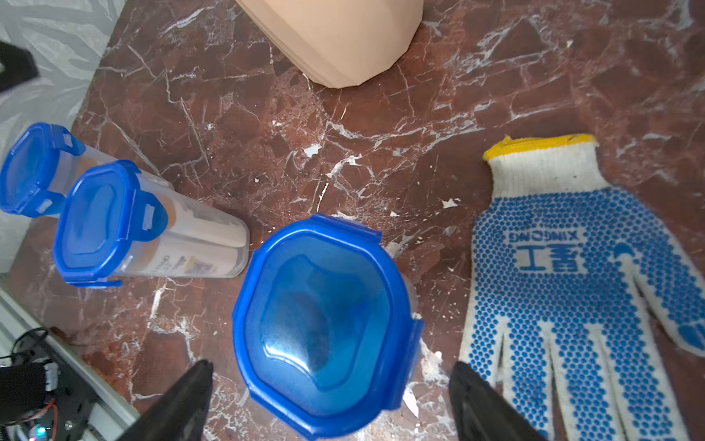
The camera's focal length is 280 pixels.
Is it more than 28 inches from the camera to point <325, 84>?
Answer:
no
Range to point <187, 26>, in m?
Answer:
Estimated at 0.444 meters.
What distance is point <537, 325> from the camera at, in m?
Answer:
That's 0.223 meters.
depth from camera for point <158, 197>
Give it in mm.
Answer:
About 205 millimeters.
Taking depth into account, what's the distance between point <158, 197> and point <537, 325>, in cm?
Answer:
About 30.4 centimeters, straight-line.
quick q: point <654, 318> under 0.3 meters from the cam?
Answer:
yes
